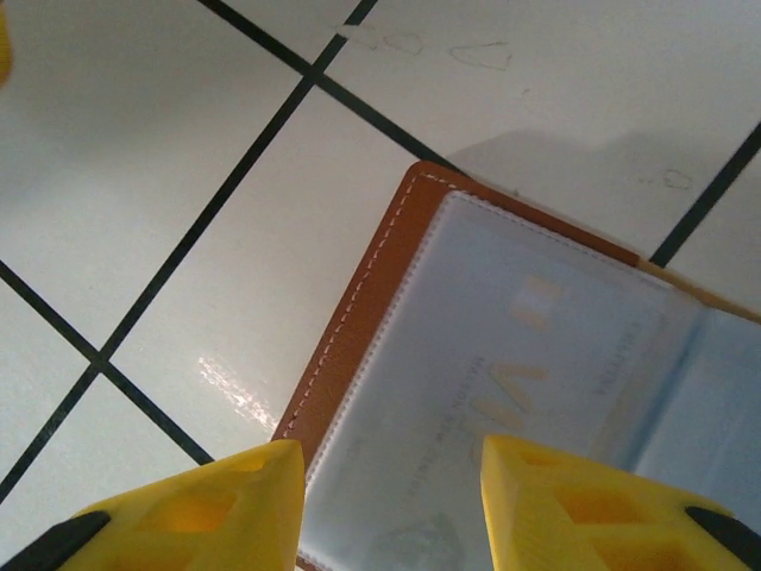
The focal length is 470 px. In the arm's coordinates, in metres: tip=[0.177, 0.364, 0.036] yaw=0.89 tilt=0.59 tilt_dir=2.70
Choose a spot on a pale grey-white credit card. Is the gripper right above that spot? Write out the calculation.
Pale grey-white credit card: pixel (523, 382)
Where the gripper would land: (401, 444)
Offset right in the image ≈ 0.028 m
Offset up in the image ≈ 0.014 m
Image right, in the arm's axes = (cos(yaw), sin(yaw)) = (cos(0.89), sin(0.89)) = (0.629, 0.777)
Image up, in the arm's axes = (-sin(yaw), cos(yaw)) = (-0.777, 0.629)
Move = offset right * image right + offset up * image up = 0.028 * (0.629, 0.777) + 0.014 * (-0.777, 0.629) = (0.007, 0.031) m
Target = tip + move = (0.177, 0.364) + (0.007, 0.031) = (0.184, 0.395) m
Distance to move = sqrt(0.007^2 + 0.031^2) = 0.032 m
Lined up (within 0.02 m)? 0.032 >= 0.02, so no
